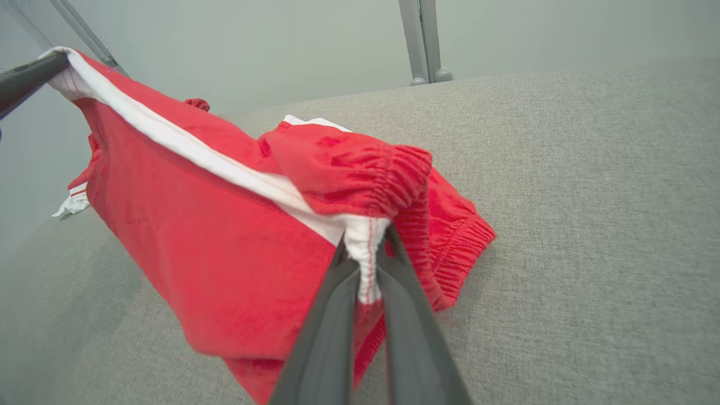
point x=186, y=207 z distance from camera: 13 cm
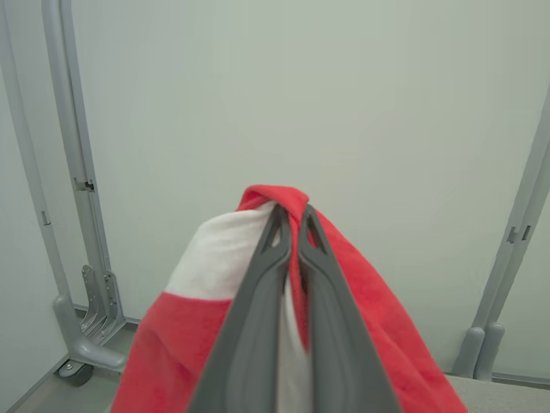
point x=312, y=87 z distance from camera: 51 cm
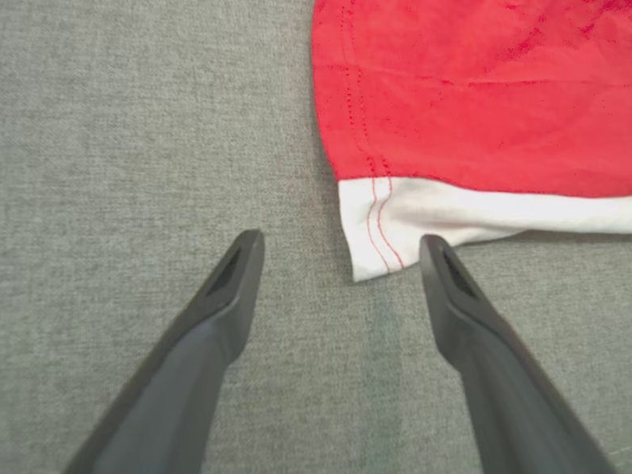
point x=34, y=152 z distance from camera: 11 cm
